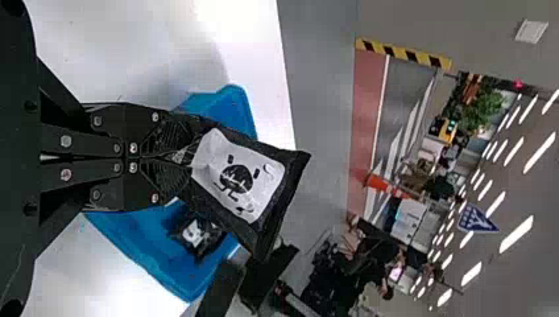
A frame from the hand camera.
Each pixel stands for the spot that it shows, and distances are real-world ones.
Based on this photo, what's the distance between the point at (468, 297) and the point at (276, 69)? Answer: 6514 millimeters
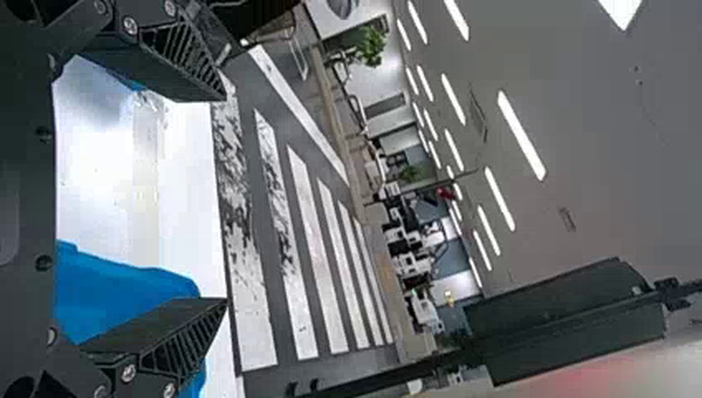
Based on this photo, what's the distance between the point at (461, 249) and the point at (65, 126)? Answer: 11555 millimeters
